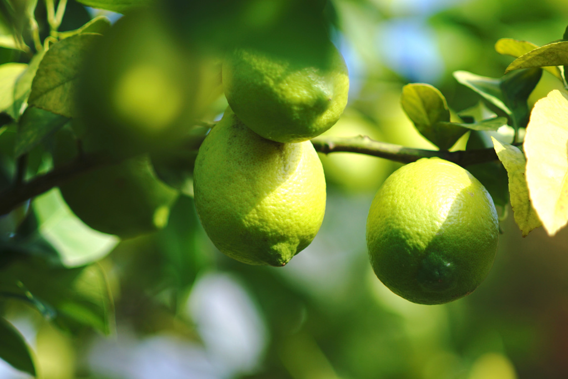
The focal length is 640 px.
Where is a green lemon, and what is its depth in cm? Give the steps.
Pixel: (257, 193)
Edge pixels: (212, 129), (298, 252)
Size in the image = sqrt((298 - 212)**2 + (252 - 129)**2) = 150 px
Physical size ~ 7.3 cm
Depth = focal length * physical size / size in the image = 640 * 7.3 / 150 = 31.1 cm
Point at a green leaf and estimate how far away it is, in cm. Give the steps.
Pixel: (517, 186)
Edge pixels: (506, 143), (530, 231)
Size in the image = sqrt((530 - 506)**2 + (231 - 143)**2) = 91 px
Physical size ~ 4.2 cm
Depth = focal length * physical size / size in the image = 640 * 4.2 / 91 = 29.5 cm
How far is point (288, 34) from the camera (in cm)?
17.7
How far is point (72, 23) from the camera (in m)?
0.46
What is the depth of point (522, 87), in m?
0.39
